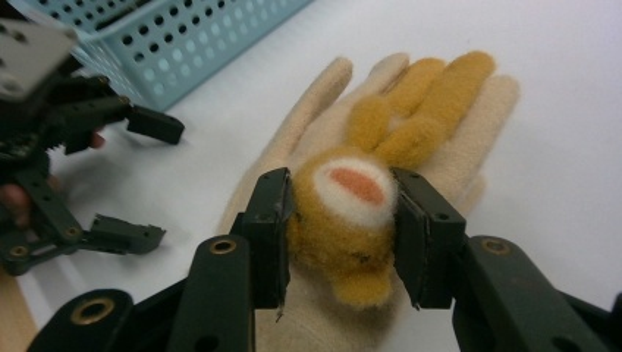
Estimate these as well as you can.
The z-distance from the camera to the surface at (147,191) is 0.242 m.
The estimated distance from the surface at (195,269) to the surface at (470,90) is 0.125 m.
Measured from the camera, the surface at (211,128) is 0.272 m away.
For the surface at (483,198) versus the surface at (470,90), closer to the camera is the surface at (470,90).
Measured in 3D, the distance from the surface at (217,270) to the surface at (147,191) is 0.209 m.
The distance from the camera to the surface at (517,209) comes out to 0.184 m.
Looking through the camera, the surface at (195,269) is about 0.062 m away.
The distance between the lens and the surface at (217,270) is 0.061 m.
